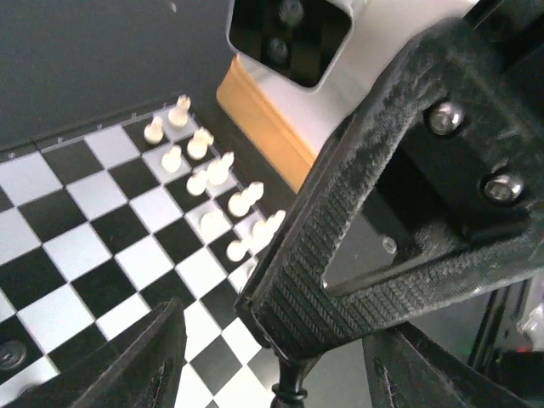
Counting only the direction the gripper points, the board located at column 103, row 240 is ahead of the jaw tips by 0.134 m.
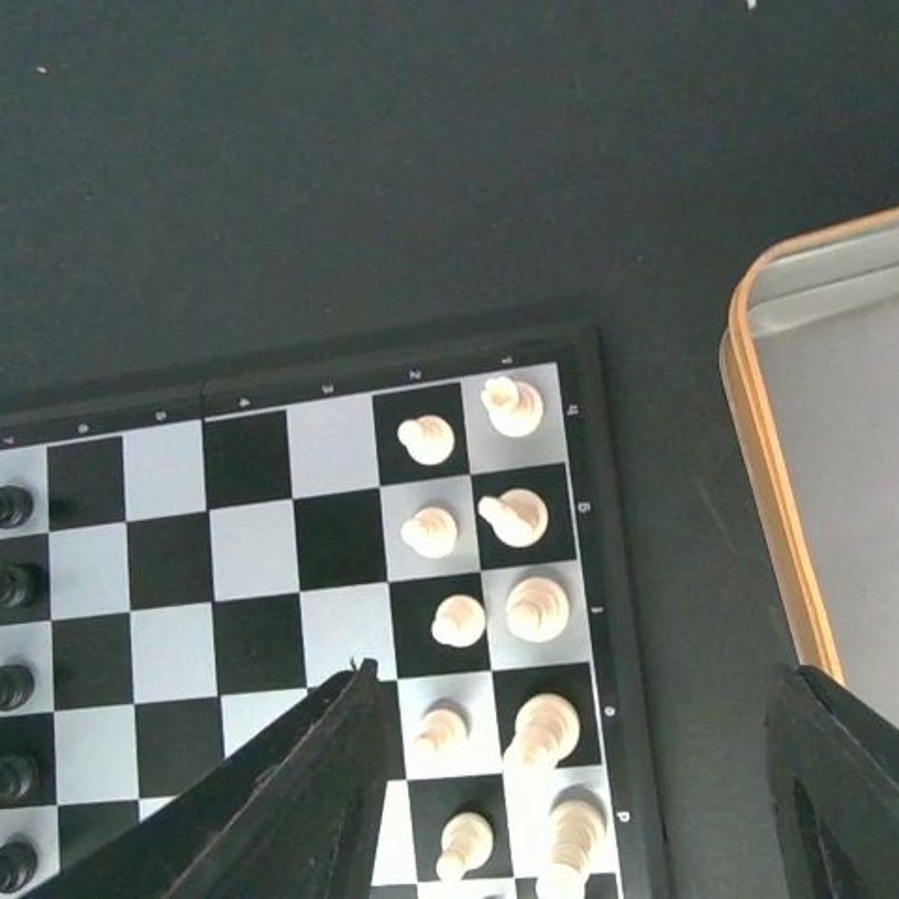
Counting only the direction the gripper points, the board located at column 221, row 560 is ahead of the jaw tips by 0.136 m.
